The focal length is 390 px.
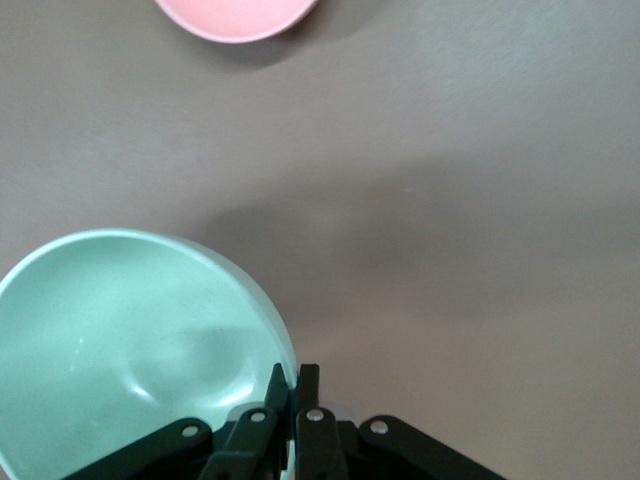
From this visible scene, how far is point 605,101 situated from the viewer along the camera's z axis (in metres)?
0.262

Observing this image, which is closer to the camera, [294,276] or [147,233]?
[147,233]

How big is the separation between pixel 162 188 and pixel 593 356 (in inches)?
15.51

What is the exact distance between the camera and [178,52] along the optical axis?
1.002ft

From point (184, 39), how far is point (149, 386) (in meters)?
0.257

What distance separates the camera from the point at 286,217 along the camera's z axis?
330 mm

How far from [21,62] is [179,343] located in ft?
1.039

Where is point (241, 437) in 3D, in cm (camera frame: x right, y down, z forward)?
(-2.2, 5.4, 10.7)

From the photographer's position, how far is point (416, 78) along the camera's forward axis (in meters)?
0.279

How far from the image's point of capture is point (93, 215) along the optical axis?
367 mm

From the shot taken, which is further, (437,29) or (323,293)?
(323,293)

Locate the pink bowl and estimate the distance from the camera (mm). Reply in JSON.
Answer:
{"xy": [235, 15], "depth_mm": 275}

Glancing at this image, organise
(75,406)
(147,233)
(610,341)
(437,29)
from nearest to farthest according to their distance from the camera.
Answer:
1. (147,233)
2. (75,406)
3. (437,29)
4. (610,341)

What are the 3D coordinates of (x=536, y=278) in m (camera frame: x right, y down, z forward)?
(0.170, 0.029, 0.306)

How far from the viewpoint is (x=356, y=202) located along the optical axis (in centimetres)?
31.5

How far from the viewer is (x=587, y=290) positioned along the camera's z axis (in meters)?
0.301

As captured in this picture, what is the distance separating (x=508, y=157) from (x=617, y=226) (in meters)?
0.096

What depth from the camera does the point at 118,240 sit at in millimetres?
153
